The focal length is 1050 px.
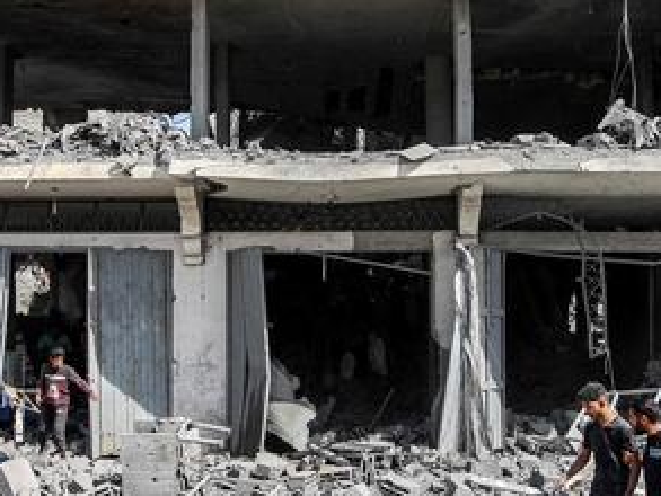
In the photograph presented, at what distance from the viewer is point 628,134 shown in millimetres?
11933

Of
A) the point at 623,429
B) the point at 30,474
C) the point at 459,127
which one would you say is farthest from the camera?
the point at 459,127

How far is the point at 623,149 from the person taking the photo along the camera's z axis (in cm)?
1171

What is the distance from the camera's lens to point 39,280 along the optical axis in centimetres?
2143

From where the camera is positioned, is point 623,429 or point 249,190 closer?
point 623,429

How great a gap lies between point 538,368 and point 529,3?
533 cm

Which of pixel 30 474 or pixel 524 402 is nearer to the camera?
pixel 30 474

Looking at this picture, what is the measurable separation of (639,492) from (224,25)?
8.63 meters

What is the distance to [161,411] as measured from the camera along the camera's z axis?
12735 millimetres

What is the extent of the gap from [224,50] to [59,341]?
4696 mm

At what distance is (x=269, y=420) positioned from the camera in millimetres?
12562

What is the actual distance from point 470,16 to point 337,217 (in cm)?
310

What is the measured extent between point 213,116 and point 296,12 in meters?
2.35

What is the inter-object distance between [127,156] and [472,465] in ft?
17.1

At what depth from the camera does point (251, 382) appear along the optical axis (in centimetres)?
1240

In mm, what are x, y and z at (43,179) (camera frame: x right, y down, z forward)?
(-3241, -772, 12105)

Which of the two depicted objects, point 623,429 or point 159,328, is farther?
point 159,328

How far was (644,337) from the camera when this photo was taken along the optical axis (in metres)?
15.4

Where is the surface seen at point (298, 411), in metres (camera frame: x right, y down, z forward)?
(-0.38, 1.99, 12.72)

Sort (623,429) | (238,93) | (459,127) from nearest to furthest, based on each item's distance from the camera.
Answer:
(623,429), (459,127), (238,93)

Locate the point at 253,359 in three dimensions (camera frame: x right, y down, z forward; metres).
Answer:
(-0.90, 1.32, 12.44)

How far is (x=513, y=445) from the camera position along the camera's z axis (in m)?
12.3

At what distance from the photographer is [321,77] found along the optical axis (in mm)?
17313
